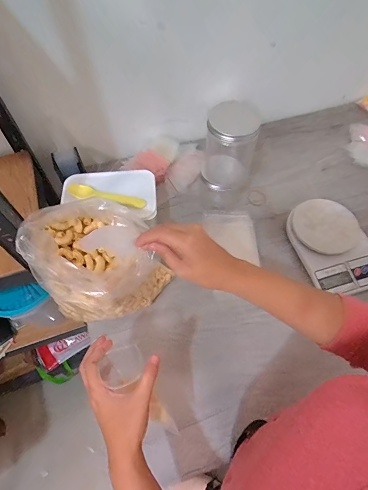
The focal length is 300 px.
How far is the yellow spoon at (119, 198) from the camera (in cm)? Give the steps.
Edge pixels: (67, 189), (146, 202)
True span across the line of sight ≈ 16.2 cm
Span in pixels = sqrt((146 - 67)^2 + (202 - 189)^2) = 80 px
Distance = focal length * true span / span in pixels = 300 * 16.2 / 80 = 60.8 cm
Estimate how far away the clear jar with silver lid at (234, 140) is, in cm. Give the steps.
Edge pixels: (238, 101), (218, 190)
True span across the line of sight ≈ 18.0 cm
Span in pixels = sqrt((238 - 218)^2 + (190 - 101)^2) = 91 px
Distance = focal length * true span / span in pixels = 300 * 18.0 / 91 = 59.3 cm
